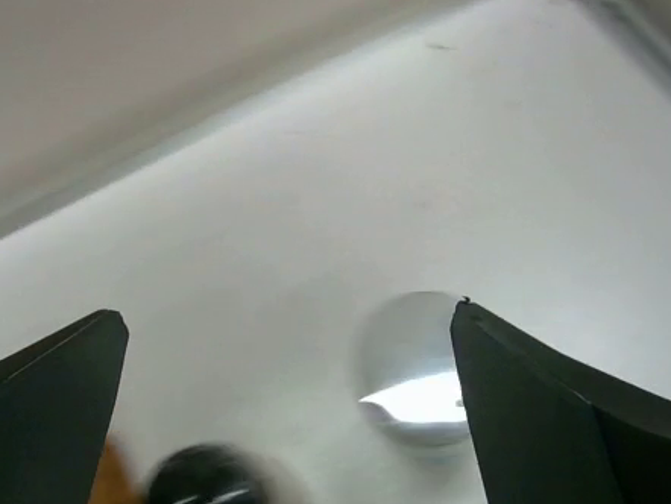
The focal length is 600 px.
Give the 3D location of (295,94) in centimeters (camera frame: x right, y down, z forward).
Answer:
(-3.3, -12.7, 48.2)

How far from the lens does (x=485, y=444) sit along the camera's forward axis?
12.6 centimetres

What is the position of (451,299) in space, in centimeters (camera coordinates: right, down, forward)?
(4.6, 1.9, 24.0)

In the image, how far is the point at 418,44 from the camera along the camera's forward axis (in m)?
0.48

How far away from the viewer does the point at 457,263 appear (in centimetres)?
40.1

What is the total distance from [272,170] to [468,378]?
0.34m

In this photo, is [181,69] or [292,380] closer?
[292,380]

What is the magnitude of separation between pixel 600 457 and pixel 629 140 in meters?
0.40

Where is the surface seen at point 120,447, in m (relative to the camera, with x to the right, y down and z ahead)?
(-0.141, 0.128, 0.386)

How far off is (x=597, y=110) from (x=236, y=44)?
0.883 feet

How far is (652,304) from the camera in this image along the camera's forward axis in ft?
1.22

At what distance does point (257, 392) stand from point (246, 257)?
97 millimetres

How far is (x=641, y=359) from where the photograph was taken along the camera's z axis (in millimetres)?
361

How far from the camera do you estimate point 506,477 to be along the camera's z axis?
11.2cm

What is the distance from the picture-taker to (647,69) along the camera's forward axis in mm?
444

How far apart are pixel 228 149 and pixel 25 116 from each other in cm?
15.0

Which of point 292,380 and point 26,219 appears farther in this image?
point 26,219

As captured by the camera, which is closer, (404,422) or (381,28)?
(404,422)

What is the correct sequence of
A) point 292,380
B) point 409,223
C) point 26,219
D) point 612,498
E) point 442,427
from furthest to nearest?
point 26,219 → point 409,223 → point 292,380 → point 442,427 → point 612,498

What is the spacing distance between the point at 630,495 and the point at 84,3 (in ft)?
1.29

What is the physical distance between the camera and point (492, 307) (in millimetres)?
386

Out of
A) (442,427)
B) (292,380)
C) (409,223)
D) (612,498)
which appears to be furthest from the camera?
(409,223)

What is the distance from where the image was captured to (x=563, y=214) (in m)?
0.41
